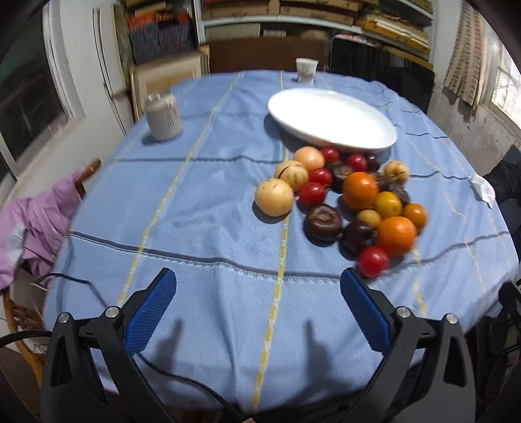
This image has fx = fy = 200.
Camera-frame coordinates of the paper cup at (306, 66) (x right, y down, z forward), in centimeters?
(15.5, -47.0, 49.6)
